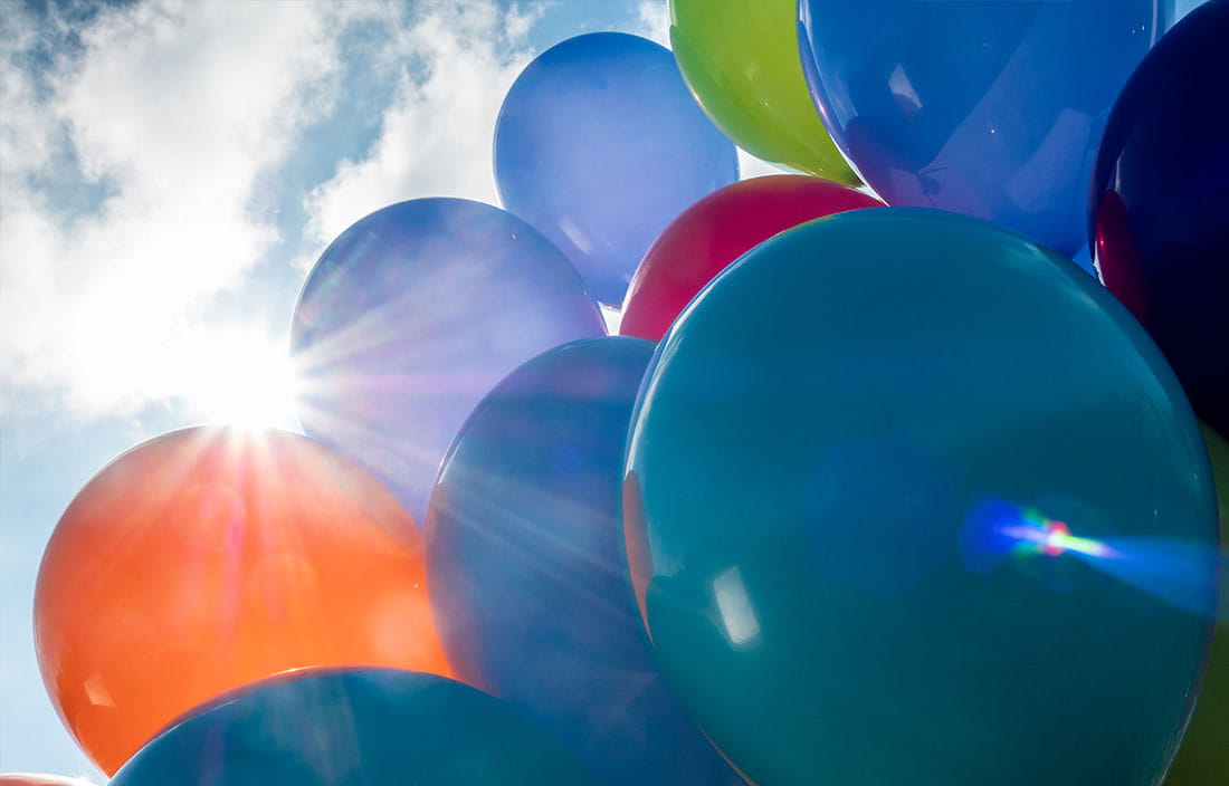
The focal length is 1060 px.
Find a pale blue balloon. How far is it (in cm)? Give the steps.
Pixel: (606, 151)
Edges: (599, 34), (613, 304)
Size in the image = √((613 - 599)² + (304 - 34)²) = 270 px
Actual size ≈ 27.3 cm
Distance = focal length · actual size / size in the image = 1060 · 27.3 / 270 = 107.2 cm
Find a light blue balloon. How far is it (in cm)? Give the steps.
Pixel: (425, 331)
Edges: (311, 437), (532, 228)
Size in the image = √((532 - 311)² + (437 - 228)²) = 304 px
Actual size ≈ 26.1 cm
Distance = focal length · actual size / size in the image = 1060 · 26.1 / 304 = 91.0 cm
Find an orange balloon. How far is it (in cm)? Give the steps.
Pixel: (222, 578)
Edges: (35, 634), (415, 527)
Size in the image = √((415 - 35)² + (634 - 527)²) = 395 px
Actual size ≈ 27.2 cm
Distance = focal length · actual size / size in the image = 1060 · 27.2 / 395 = 73.0 cm
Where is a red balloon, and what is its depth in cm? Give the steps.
Pixel: (723, 241)
Edges: (619, 324), (821, 180)
Size in the image = √((821 - 619)² + (324 - 180)²) = 248 px
Actual size ≈ 20.5 cm
Distance = focal length · actual size / size in the image = 1060 · 20.5 / 248 = 87.6 cm
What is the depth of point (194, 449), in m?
0.775
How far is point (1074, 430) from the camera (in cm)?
51.7
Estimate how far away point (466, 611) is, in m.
0.700
